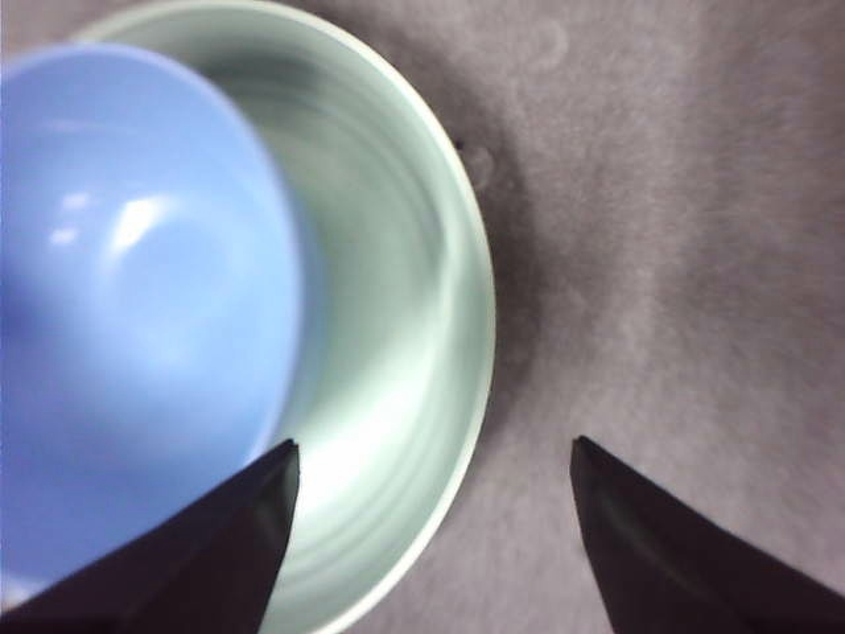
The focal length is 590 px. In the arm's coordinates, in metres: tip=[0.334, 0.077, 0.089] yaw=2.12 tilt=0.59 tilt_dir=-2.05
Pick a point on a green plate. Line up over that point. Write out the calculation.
Green plate: pixel (394, 390)
Spot straight below the gripper: (478, 444)
Offset right in the image ≈ -0.032 m
Offset up in the image ≈ 0.013 m
Image right, in the arm's axes = (cos(yaw), sin(yaw)) = (cos(2.12), sin(2.12)) = (-0.522, 0.853)
Image up, in the arm's axes = (-sin(yaw), cos(yaw)) = (-0.853, -0.522)
Move = offset right × image right + offset up × image up = -0.032 × (-0.522, 0.853) + 0.013 × (-0.853, -0.522) = (0.006, -0.034) m
Target = tip + move = (0.334, 0.077) + (0.006, -0.034) = (0.340, 0.043) m
Distance to move = √(0.006² + (-0.034)²) = 0.035 m
Already lined up (within 0.02 m)? 0.035 ≥ 0.02, so no
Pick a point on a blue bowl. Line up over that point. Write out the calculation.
Blue bowl: pixel (156, 278)
Spot straight below the gripper: (478, 444)
Offset right in the image ≈ -0.120 m
Offset up in the image ≈ 0.051 m
Image right, in the arm's axes = (cos(yaw), sin(yaw)) = (cos(2.12), sin(2.12)) = (-0.522, 0.853)
Image up, in the arm's axes = (-sin(yaw), cos(yaw)) = (-0.853, -0.522)
Move = offset right × image right + offset up × image up = -0.120 × (-0.522, 0.853) + 0.051 × (-0.853, -0.522) = (0.019, -0.129) m
Target = tip + move = (0.334, 0.077) + (0.019, -0.129) = (0.353, -0.052) m
Distance to move = √(0.019² + (-0.129)²) = 0.130 m
Already lined up (within 0.02 m)? 0.130 ≥ 0.02, so no
